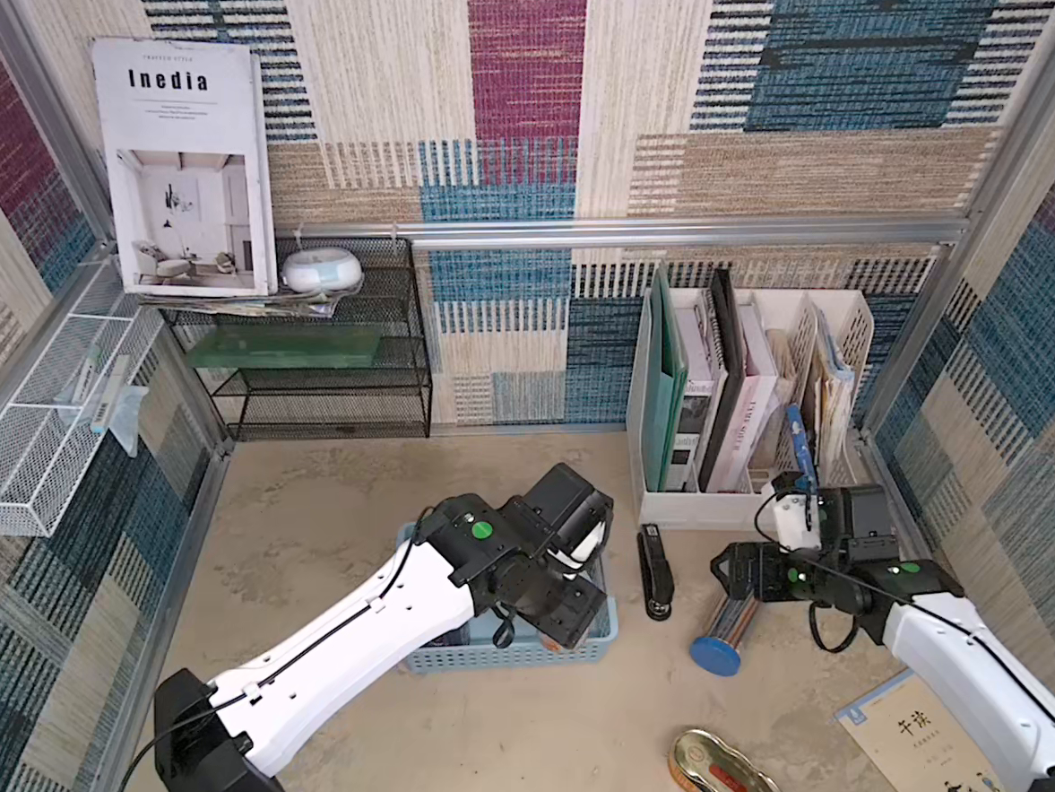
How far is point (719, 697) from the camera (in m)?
0.92
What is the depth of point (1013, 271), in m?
0.91
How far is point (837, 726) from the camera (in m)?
0.89
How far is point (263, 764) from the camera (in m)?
0.42
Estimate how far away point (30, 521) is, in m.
0.65
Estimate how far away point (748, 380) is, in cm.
87.1
